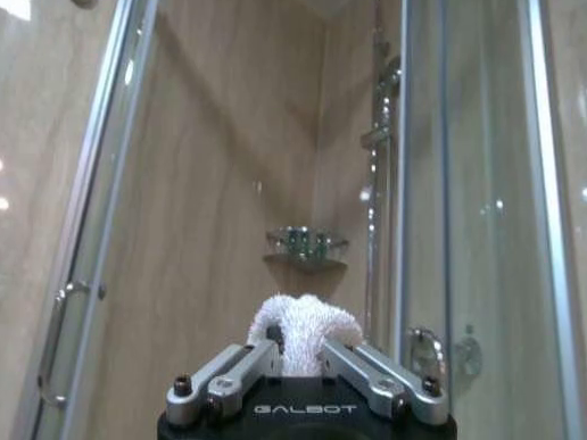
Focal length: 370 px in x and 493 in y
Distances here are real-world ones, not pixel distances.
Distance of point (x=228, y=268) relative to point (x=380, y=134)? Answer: 59.6 cm
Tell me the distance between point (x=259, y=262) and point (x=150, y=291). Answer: 38.4 cm
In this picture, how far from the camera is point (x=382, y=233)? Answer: 118.2 cm
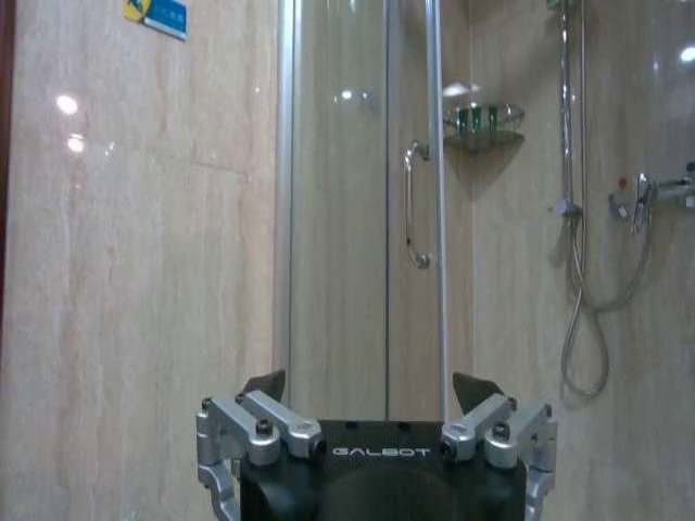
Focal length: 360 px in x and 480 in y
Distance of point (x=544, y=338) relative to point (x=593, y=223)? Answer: 30.2 cm
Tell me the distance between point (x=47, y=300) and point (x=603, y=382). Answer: 134.1 cm
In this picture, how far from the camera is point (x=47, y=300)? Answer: 62.7 cm
